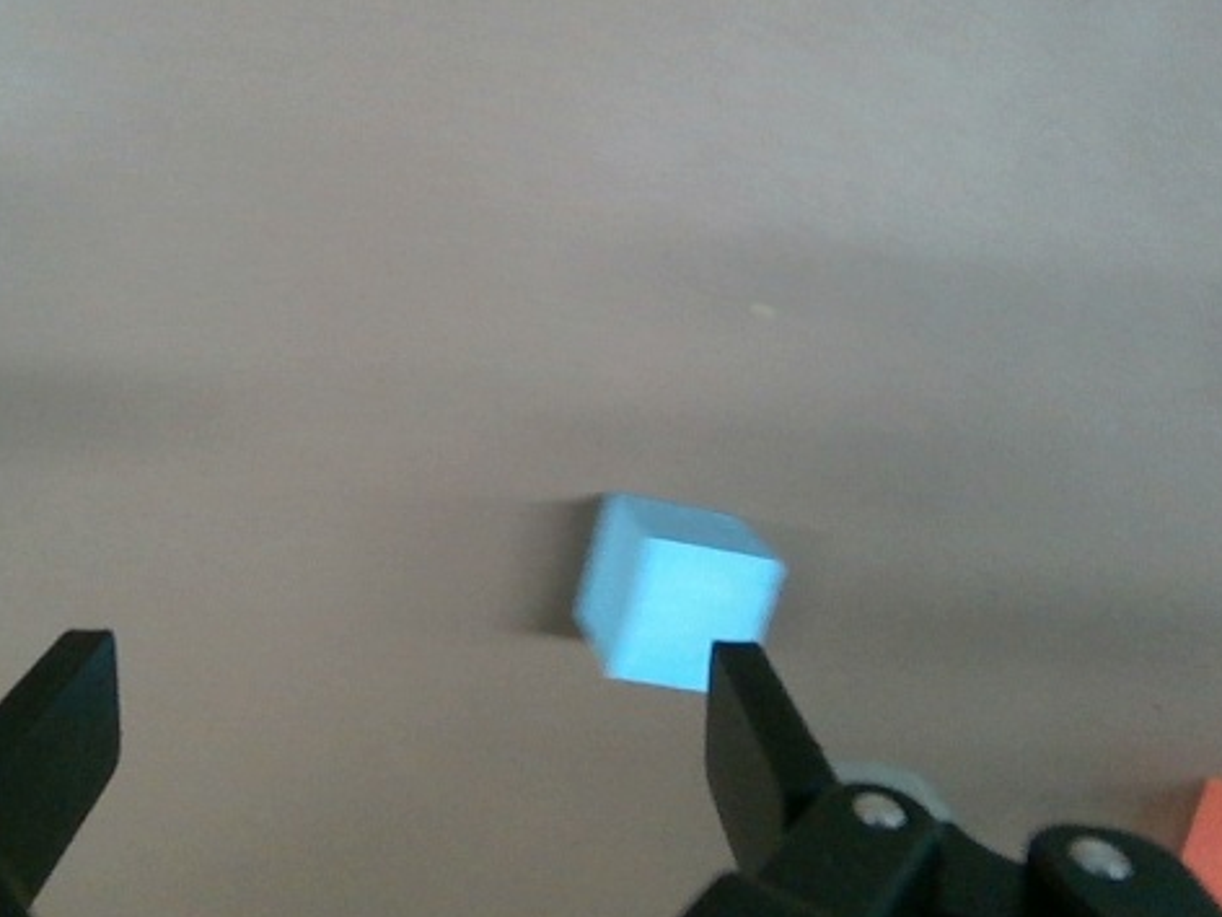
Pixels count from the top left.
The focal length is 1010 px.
Operator: What does the blue block at pixel (684, 578) measure across?
Robot: 3.3 in
Operator: i need the depth for the blue block at pixel (684, 578)
Robot: 15.6 in
